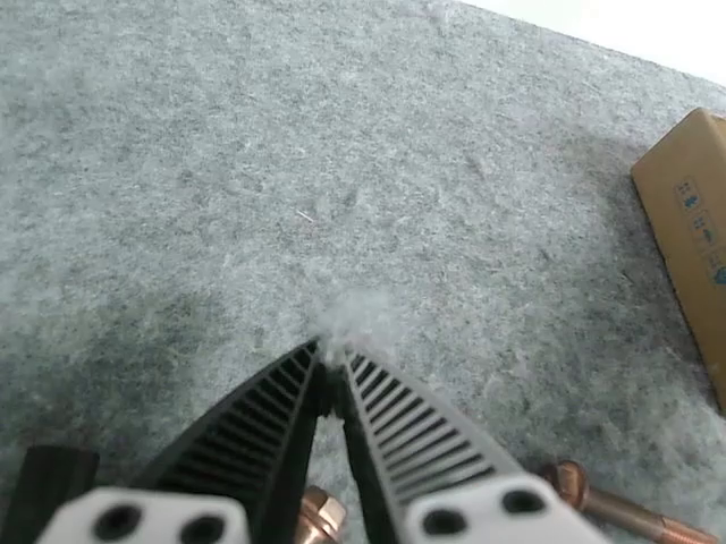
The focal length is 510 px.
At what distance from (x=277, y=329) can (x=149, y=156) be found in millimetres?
89

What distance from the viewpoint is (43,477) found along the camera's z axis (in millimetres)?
127

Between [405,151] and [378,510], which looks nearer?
[378,510]

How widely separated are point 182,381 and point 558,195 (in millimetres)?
205

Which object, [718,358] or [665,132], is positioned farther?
[665,132]

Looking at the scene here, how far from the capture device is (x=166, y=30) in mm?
246

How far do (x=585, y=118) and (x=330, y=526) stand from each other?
281mm

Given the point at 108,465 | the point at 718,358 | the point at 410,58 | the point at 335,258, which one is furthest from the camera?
the point at 410,58

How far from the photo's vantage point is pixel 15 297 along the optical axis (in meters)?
0.160

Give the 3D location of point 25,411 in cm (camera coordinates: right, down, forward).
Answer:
(-9.5, 3.9, 14.4)

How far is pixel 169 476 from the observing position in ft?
0.263

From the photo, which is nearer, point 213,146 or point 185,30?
point 213,146

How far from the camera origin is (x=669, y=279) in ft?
0.845

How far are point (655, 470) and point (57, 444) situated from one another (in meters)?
0.204

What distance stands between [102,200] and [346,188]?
3.79 inches

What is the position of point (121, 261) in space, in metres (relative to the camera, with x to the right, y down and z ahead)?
(-0.083, -0.004, 0.176)

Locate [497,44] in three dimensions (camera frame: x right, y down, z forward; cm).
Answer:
(8.7, -14.7, 33.2)

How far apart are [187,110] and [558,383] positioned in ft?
0.630

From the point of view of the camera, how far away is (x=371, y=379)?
110 mm

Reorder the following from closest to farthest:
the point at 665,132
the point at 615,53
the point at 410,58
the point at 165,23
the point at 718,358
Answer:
the point at 718,358
the point at 165,23
the point at 410,58
the point at 665,132
the point at 615,53

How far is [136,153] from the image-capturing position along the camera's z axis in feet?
0.664

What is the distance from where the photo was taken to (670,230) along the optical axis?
26.2 cm

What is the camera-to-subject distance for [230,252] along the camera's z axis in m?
0.191
